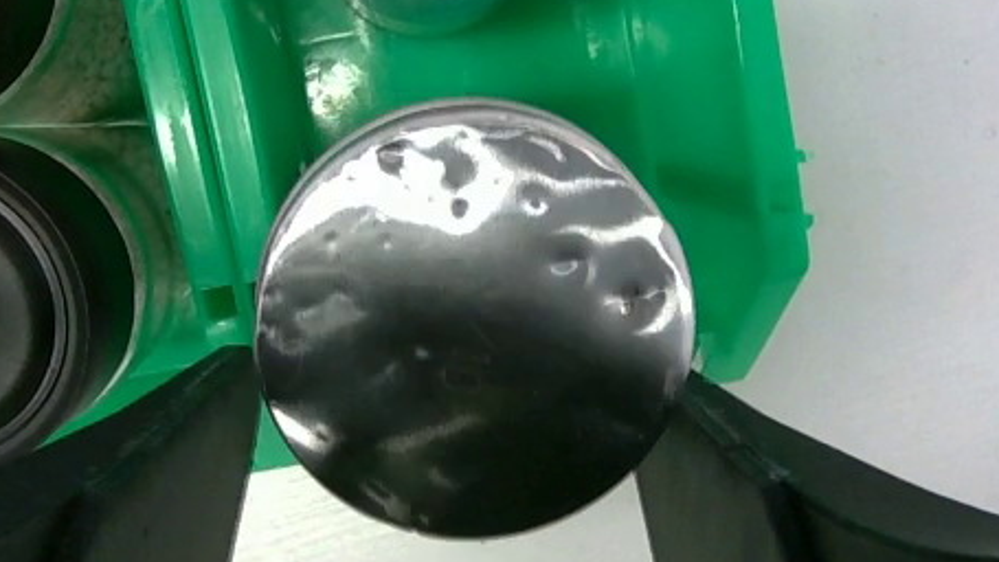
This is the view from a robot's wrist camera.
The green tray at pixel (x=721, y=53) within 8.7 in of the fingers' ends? yes
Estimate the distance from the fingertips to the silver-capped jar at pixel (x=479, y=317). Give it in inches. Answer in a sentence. The gap between the jaw tips and the silver-capped jar at pixel (x=479, y=317) is about 1.7 in.
